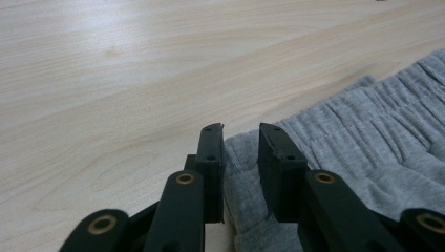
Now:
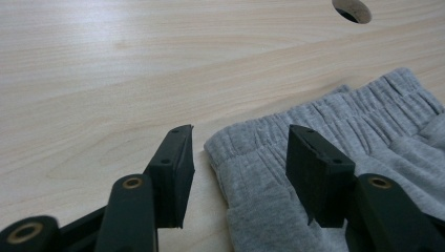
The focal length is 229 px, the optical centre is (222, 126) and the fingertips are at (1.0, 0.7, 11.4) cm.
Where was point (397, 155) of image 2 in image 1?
[440, 162]
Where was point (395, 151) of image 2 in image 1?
[437, 156]
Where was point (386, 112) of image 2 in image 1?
[423, 107]
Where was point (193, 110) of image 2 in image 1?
[193, 120]
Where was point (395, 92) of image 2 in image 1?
[433, 81]
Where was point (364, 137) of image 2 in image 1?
[395, 140]
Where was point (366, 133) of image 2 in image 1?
[397, 136]
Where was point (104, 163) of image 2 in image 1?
[96, 189]
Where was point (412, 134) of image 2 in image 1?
out of view
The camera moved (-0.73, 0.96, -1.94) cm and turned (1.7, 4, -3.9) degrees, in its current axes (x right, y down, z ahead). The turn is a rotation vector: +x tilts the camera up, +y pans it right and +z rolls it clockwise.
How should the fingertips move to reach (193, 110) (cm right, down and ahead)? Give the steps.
Same point in image 1: (193, 120)
Lens distortion: small
Corrected for the turn = (193, 120) rotated by (-1.7, -4, 3.9) degrees = (177, 124)
Disparity in x = 177 - 193 = -16 px
Pixels from centre = 177 - 222 = -45 px
Depth = (focal length * move right - pixels from centre * move ahead) / disparity = (229 * (-0.73) - (-45) * (-1.94)) / (-16) = (-167.17 - 87.3) / (-16) = -254.47 / (-16) = 15.9 cm
Right of the camera = (x - centre x) * depth / focal length = (193 - 222) * 15.9 / 229 = -2.0 cm
Down from the camera = (y - centre y) * depth / focal length = (110 - 126) * 15.9 / 229 = -1.1 cm
Offset = (right, down, depth) - fingertips = (-2.0, -1.1, 15.9) - (1.0, 0.7, 11.4) = (-3.0, -1.8, 4.5) cm
Between the fingers? no
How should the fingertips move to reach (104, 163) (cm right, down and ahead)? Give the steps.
Same point in image 1: (96, 189)
Lens distortion: small
Corrected for the turn = (96, 189) rotated by (-1.7, -4, 3.9) degrees = (69, 190)
Disparity in x = 69 - 104 = -35 px
Pixels from centre = 69 - 222 = -153 px
Depth = (focal length * move right - pixels from centre * move ahead) / disparity = (229 * (-0.73) - (-153) * (-1.94)) / (-35) = (-167.17 - 296.82) / (-35) = -463.99 / (-35) = 13.3 cm
Right of the camera = (x - centre x) * depth / focal length = (104 - 222) * 13.3 / 229 = -6.9 cm
Down from the camera = (y - centre y) * depth / focal length = (163 - 126) * 13.3 / 229 = 2.1 cm
Offset = (right, down, depth) - fingertips = (-6.9, 2.1, 13.3) - (1.0, 0.7, 11.4) = (-7.9, 1.4, 1.9) cm
Between the fingers? no
